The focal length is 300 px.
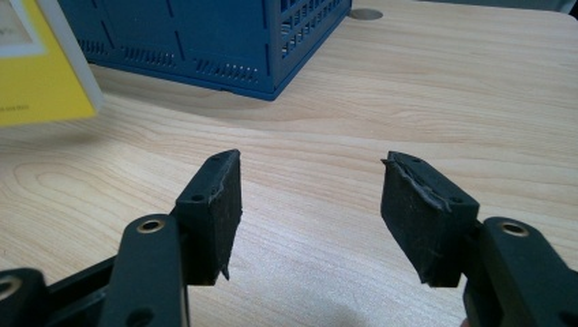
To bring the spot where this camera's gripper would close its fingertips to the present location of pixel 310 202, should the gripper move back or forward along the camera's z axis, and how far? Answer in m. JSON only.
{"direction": "forward", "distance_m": 0.056}

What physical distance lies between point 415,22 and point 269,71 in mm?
248

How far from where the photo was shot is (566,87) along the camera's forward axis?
0.824 ft

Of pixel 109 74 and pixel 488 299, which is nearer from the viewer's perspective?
pixel 488 299

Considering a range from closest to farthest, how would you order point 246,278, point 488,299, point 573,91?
point 488,299 < point 246,278 < point 573,91

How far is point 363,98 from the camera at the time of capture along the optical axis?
245mm

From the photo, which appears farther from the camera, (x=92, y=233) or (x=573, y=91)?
(x=573, y=91)

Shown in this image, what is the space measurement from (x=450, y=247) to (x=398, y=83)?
217 mm

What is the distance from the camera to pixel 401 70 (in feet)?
0.92

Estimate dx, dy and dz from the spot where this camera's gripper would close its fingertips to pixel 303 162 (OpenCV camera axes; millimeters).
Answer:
(1, -7, 79)

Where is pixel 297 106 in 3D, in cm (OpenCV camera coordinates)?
(0.8, -4.5, 23.8)

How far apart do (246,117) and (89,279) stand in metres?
0.17

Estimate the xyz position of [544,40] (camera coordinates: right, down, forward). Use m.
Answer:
(0.281, -0.135, 0.323)

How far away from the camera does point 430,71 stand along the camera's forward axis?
0.906 feet

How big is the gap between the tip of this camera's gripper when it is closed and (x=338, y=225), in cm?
5.4

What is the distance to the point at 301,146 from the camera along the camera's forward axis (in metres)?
0.20

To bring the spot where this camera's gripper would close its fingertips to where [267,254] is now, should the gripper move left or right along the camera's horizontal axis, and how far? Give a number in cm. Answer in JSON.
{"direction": "left", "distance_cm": 1.9}

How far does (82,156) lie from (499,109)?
1.017 feet

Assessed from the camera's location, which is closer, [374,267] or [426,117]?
[374,267]

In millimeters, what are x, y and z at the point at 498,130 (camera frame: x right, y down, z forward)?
(151, -24, 212)

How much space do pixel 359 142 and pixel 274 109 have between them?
7.3 cm

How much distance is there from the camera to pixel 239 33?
0.22 meters

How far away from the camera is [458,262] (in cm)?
7.4

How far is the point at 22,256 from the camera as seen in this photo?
147 millimetres

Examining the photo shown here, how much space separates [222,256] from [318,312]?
0.07 metres

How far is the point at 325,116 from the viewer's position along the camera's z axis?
22.8cm

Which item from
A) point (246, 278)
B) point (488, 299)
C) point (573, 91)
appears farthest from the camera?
point (573, 91)
